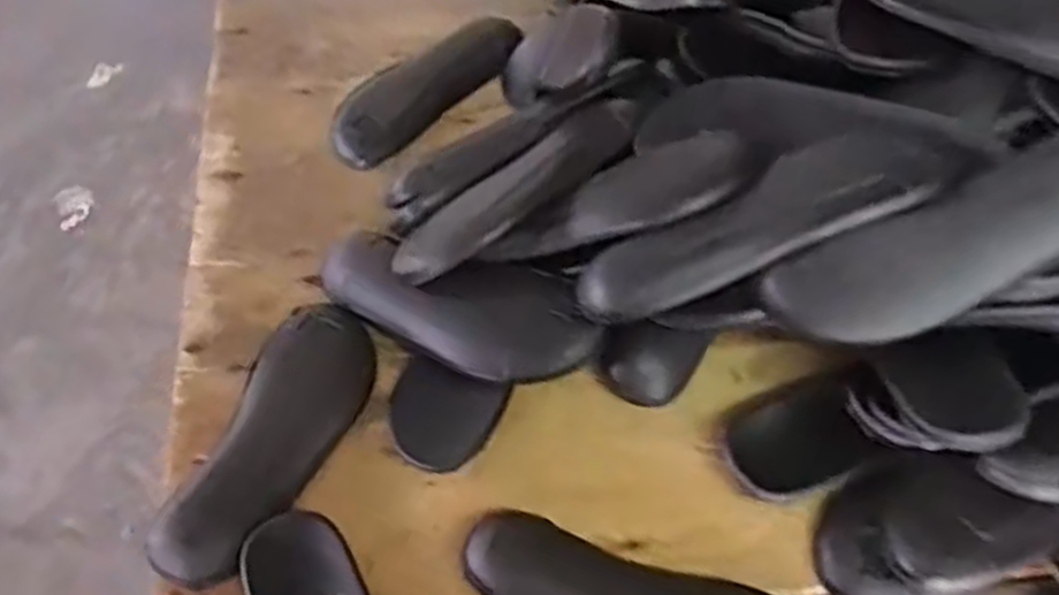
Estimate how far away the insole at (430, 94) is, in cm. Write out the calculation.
Opposite edges: (337, 155), (512, 22)
Actual size ≈ 22.1 cm
Size in pixels = sqrt((512 - 337)^2 + (155 - 22)^2) = 220 px
Focal length ≈ 880 px
Distance = focal length * actual size / size in pixels = 880 * 22.1 / 220 = 88.4 cm
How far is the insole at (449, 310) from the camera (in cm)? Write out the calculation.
Opposite edges: (321, 276), (597, 344)
Actual size ≈ 22.5 cm
Size in pixels = sqrt((597 - 321)^2 + (344 - 276)^2) = 284 px
Distance = focal length * actual size / size in pixels = 880 * 22.5 / 284 = 69.7 cm
